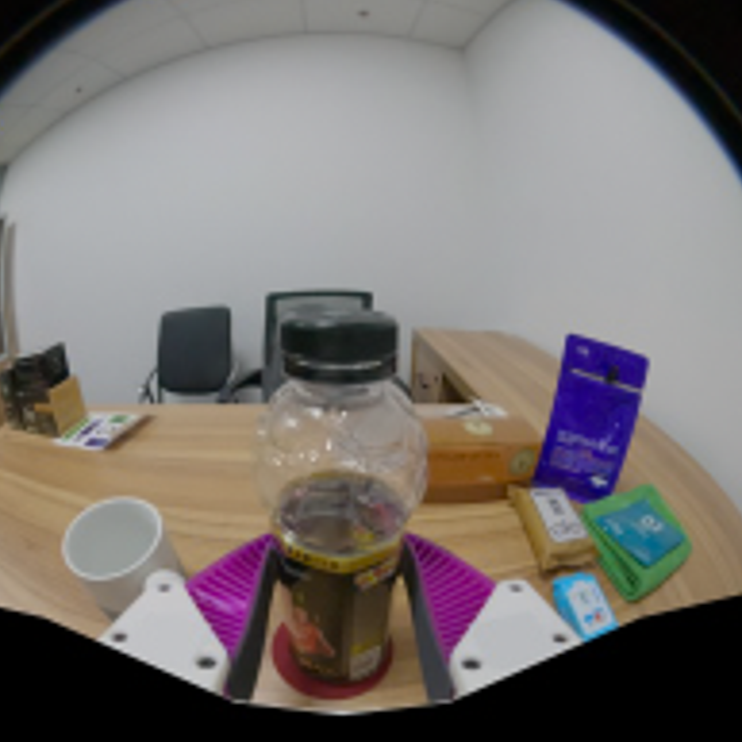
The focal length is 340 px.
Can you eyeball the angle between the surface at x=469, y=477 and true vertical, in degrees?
4
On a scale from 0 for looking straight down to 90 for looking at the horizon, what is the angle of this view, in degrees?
72
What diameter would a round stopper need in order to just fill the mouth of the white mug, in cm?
8.4
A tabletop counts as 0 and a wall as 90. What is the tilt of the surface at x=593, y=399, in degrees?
80
